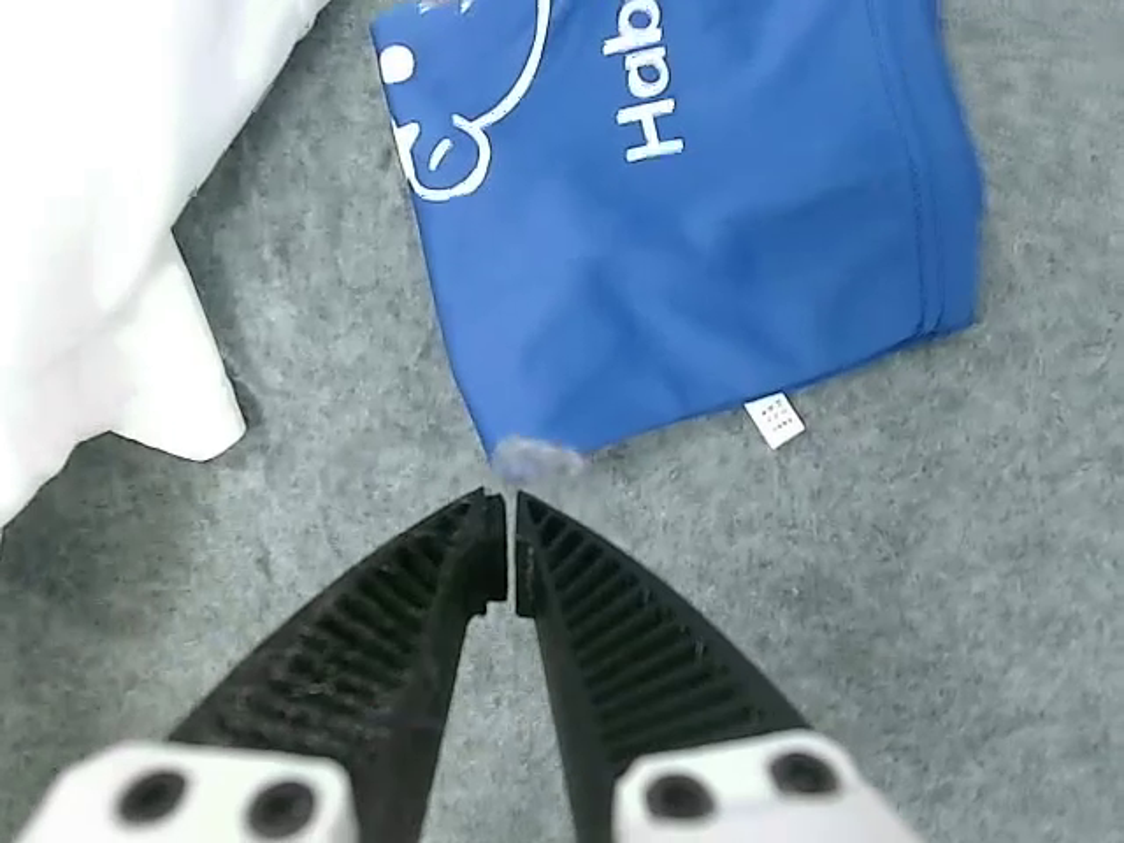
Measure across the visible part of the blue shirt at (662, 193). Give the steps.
Real size ≈ 17.7 cm
Opposite edges: (424, 252), (965, 120)
Apparent size = √((965 - 424)² + (252 - 120)²) = 557 px
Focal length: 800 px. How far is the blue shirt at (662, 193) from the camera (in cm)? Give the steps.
Depth = focal length × real size / apparent size = 800 × 17.7 / 557 = 25.4 cm
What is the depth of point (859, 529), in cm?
28.2
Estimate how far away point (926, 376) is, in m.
0.28
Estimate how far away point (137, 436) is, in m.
0.27
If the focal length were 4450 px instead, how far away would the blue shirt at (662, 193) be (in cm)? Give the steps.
Depth = focal length × real size / apparent size = 4450 × 17.7 / 557 = 141.4 cm
